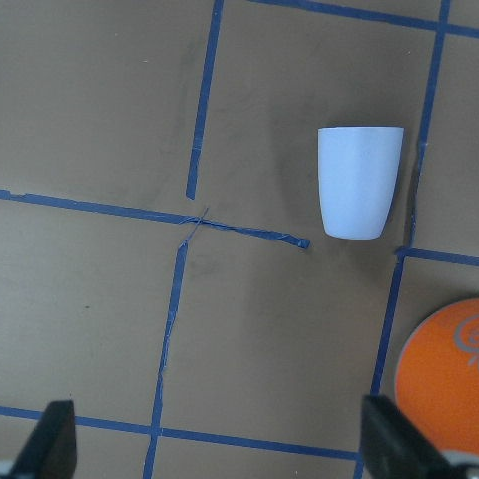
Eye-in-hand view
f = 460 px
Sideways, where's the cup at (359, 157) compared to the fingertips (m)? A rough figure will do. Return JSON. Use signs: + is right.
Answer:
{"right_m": 0.15}
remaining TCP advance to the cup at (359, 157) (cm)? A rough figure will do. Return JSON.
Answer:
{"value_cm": 28}
